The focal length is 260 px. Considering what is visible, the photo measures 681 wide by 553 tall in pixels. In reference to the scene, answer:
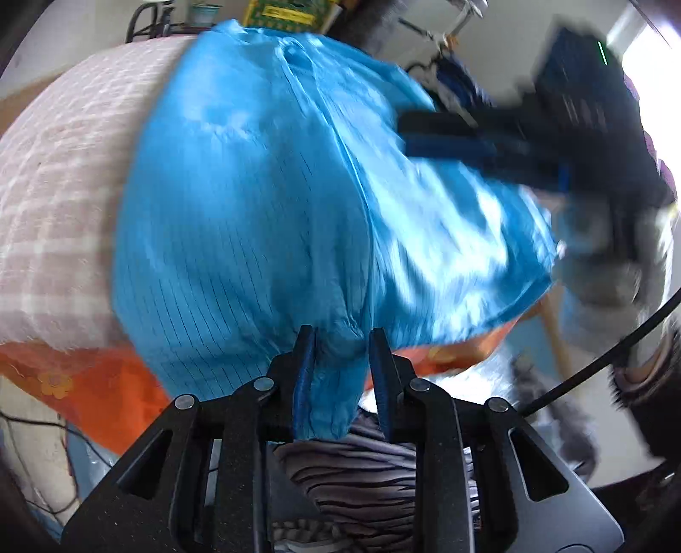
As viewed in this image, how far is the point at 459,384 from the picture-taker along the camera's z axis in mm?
503

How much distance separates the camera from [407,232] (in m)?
0.180

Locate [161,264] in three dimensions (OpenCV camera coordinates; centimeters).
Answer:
(-7.9, -0.2, 9.6)

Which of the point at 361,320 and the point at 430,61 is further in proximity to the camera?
the point at 430,61

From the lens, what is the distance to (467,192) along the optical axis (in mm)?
264

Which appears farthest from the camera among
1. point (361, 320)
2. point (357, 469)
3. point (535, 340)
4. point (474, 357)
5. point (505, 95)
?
point (505, 95)

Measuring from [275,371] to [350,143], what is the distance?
0.206 m

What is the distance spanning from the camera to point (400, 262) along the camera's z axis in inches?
6.24

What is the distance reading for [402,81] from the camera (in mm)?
411

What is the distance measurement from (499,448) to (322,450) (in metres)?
0.266

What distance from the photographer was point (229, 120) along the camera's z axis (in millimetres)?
167

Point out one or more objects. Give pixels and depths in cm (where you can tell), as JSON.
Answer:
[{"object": "blue garment", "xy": [264, 204], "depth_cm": 14.0}, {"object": "checked pink-white cover", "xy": [64, 179]}, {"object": "orange floral sheet", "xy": [111, 387]}]

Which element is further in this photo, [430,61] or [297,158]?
[430,61]

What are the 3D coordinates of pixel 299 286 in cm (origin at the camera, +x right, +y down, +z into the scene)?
(-2.1, 0.8, 12.8)

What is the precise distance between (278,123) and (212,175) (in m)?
0.092

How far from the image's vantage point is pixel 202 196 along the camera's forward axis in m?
0.118

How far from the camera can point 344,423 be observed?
0.114m

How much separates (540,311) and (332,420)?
1215mm
